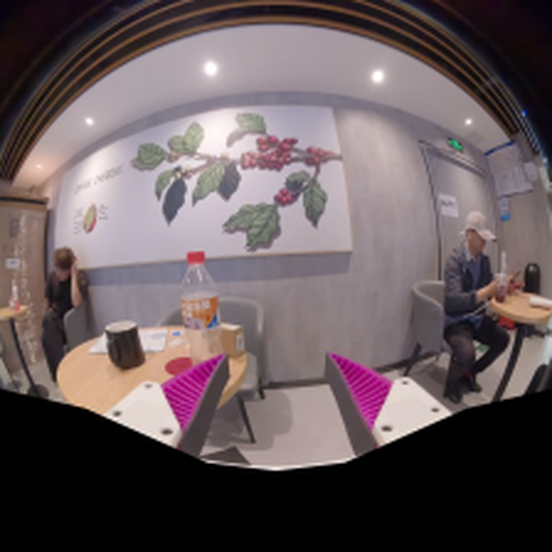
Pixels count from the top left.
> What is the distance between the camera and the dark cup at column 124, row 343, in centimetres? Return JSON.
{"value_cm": 37.3}
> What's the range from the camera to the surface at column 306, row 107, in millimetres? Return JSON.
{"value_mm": 1297}
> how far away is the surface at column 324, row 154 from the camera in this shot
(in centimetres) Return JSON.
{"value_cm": 134.9}
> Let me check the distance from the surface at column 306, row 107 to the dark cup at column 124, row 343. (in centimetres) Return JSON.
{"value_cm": 183.5}
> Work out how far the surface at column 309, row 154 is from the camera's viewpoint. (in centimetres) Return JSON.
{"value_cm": 134.6}
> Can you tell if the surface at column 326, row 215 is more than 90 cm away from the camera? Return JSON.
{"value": true}
